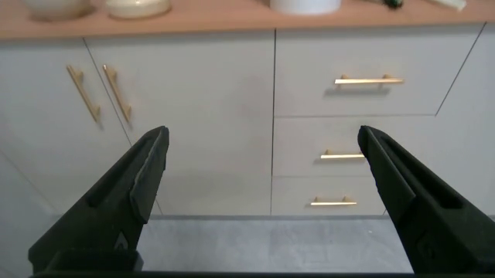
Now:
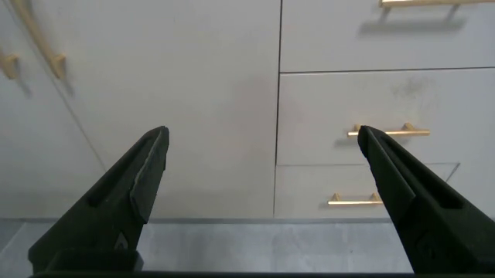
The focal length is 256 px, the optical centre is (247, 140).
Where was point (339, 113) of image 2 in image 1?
[315, 142]
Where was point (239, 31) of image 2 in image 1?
[247, 94]
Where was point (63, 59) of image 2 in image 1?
[129, 109]
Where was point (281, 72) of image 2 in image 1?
[275, 116]
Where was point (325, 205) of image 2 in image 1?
[308, 205]
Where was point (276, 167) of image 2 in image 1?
[272, 178]
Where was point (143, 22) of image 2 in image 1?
[186, 88]
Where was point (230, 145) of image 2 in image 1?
[239, 163]
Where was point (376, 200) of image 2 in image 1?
[349, 201]
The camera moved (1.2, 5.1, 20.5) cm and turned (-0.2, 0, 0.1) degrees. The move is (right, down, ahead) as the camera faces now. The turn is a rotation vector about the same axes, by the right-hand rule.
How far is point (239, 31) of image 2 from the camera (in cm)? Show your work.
Match in image 1: (247, 94)
Lens distortion: small
Corrected for the turn = (247, 94) rotated by (0.2, 0, -0.1) degrees = (247, 93)
Parallax in y = 93 - 31 = 62 px
Pixels from centre = 93 - 140 = -47 px
Depth = (focal length · move down - pixels from centre · move ahead) / parallax = (256 · 5.1 - (-47) · 20.5) / 62 = (1305.6 - (-963.5)) / 62 = 2269.1 / 62 = 36.6 cm
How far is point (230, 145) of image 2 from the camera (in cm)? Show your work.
Match in image 1: (239, 163)
Lens distortion: small
Corrected for the turn = (239, 163) rotated by (0.2, 0, -0.1) degrees = (239, 162)
Parallax in y = 162 - 145 = 17 px
Pixels from centre = 162 - 140 = 22 px
Depth = (focal length · move down - pixels from centre · move ahead) / parallax = (256 · 5.1 - 22 · 20.5) / 17 = (1305.6 - 451) / 17 = 854.6 / 17 = 50.3 cm
